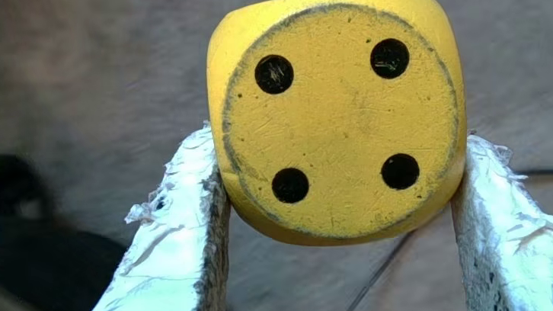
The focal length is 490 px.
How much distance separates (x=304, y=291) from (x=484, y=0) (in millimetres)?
372

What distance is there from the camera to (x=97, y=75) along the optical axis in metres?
0.521

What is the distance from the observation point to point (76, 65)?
52.0 cm

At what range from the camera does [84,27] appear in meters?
0.507

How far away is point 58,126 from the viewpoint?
540 mm

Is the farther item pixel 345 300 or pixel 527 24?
pixel 345 300

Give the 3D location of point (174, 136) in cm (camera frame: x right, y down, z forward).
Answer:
(-11.0, -2.0, 53.3)

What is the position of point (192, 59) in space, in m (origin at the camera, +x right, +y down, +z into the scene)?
(-0.086, -0.098, 0.509)

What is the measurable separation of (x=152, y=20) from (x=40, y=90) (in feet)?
0.473

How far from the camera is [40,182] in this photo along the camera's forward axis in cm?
56.1

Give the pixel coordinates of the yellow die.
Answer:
[336,113]

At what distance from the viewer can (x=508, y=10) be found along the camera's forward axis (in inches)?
18.91

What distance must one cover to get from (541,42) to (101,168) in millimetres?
483

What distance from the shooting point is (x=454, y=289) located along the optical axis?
1.868ft

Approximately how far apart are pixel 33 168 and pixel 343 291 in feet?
1.247

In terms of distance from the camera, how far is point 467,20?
48.5 centimetres
